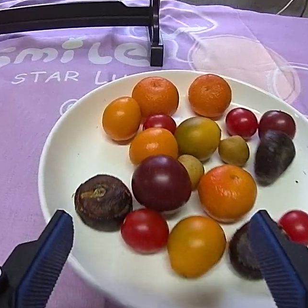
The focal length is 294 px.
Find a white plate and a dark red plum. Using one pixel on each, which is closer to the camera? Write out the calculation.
White plate: at (79, 156), depth ≈ 24.5 cm
Dark red plum: at (161, 182), depth ≈ 19.1 cm
Comparison: 19.1 < 24.5
Closer: dark red plum
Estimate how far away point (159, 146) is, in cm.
22.6
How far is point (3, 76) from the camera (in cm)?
33.4
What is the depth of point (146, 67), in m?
0.38
